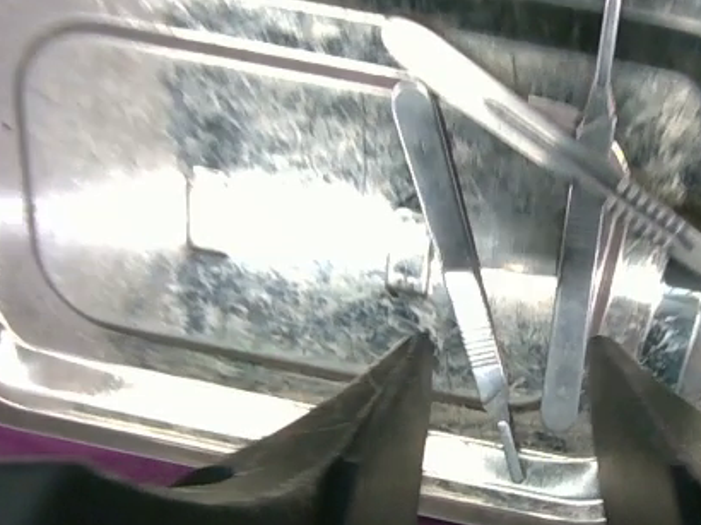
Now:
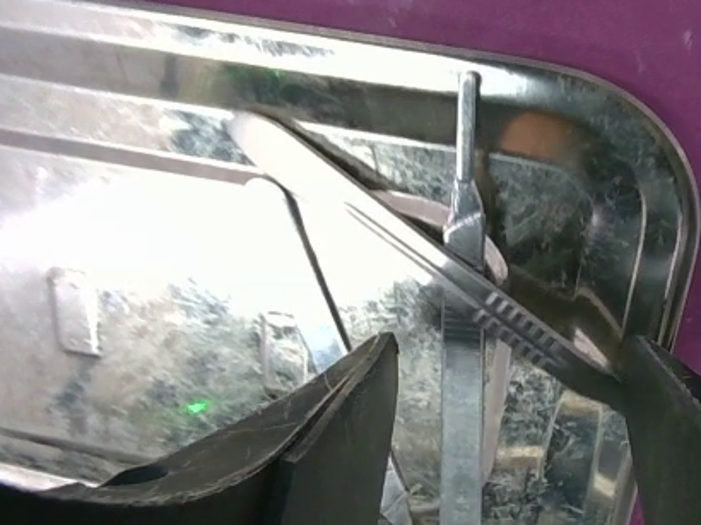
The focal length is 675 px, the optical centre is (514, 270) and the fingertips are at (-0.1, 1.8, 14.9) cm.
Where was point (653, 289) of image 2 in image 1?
out of view
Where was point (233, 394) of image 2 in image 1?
[354, 290]
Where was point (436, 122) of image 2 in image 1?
[576, 31]
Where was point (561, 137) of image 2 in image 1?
[690, 48]
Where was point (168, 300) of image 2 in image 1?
[301, 198]
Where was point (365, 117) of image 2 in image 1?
[510, 25]
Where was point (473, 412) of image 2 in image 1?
[584, 305]
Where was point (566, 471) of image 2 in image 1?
[660, 363]
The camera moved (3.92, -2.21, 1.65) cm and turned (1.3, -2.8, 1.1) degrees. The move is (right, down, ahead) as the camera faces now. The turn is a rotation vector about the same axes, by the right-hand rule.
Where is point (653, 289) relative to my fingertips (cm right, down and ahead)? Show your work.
Same point in image 1: out of view, so can't triangulate
Estimated depth: about 15.3 cm
Right of the camera = (x - centre x) * depth / focal length = (653 - 514) * 15.3 / 675 = 3.2 cm
Down from the camera = (y - centre y) * depth / focal length = (289 - 270) * 15.3 / 675 = 0.4 cm
Offset = (right, down, depth) - fingertips = (3.2, 0.4, 15.3) - (-0.1, 1.8, 14.9) = (3.3, -1.4, 0.4) cm
Between the fingers? maybe
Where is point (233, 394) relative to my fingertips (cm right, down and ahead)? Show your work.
Same point in image 1: (354, 290)
Lens distortion: small
With the camera's turn undone = (354, 290) rotated by (-1.3, 2.8, -1.1) degrees = (389, 308)
Disparity in x = 389 - 233 = 156 px
Pixels from centre = 389 - 514 = -125 px
Depth = (focal length * move right - pixels from centre * move ahead) / disparity = (675 * 3.92 - (-125) * 1.65) / 156 = (2646 - (-206.25)) / 156 = 2852.25 / 156 = 18.3 cm
Right of the camera = (x - centre x) * depth / focal length = (233 - 514) * 18.3 / 675 = -7.6 cm
Down from the camera = (y - centre y) * depth / focal length = (394 - 270) * 18.3 / 675 = 3.4 cm
Offset = (right, down, depth) - fingertips = (-7.6, 3.4, 18.3) - (-0.1, 1.8, 14.9) = (-7.5, 1.6, 3.4) cm
Between the fingers? no
